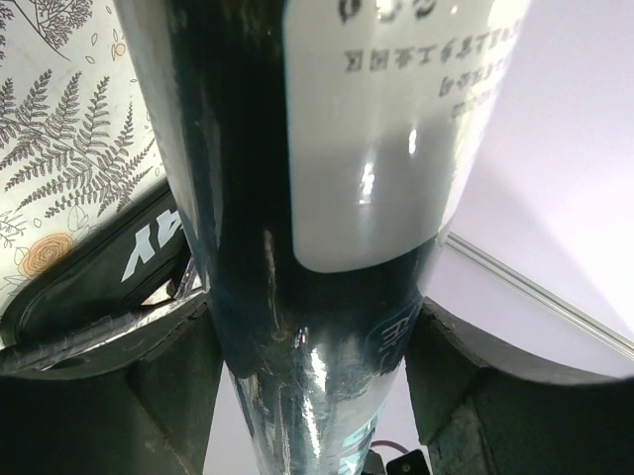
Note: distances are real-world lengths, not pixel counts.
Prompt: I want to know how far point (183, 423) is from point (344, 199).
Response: 7.0 cm

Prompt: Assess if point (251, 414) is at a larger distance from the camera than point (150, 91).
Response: yes

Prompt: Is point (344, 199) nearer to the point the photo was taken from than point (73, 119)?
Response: yes

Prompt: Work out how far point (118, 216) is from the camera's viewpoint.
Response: 32.9 cm

